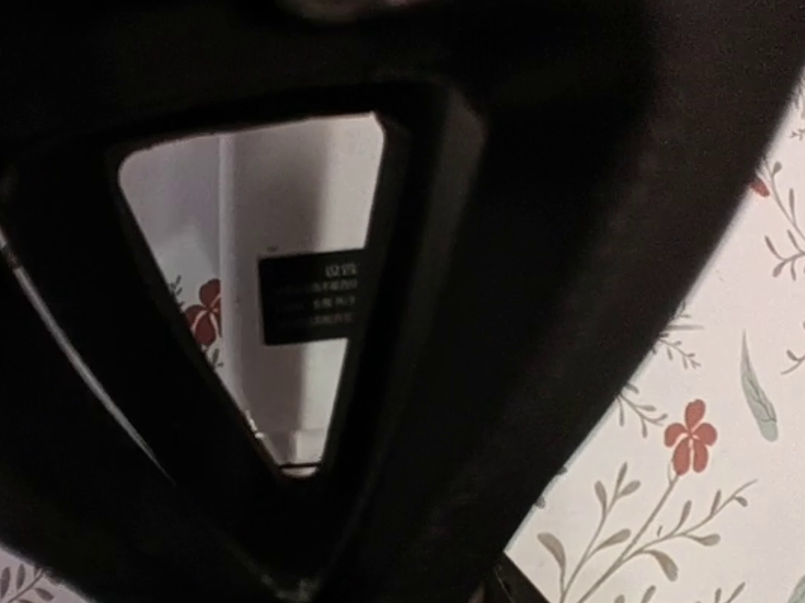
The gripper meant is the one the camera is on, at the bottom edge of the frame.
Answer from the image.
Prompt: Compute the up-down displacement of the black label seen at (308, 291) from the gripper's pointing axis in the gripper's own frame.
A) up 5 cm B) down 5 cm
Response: A

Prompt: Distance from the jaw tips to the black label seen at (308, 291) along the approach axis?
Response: 3 cm.

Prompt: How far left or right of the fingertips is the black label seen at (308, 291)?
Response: Left 1 cm.

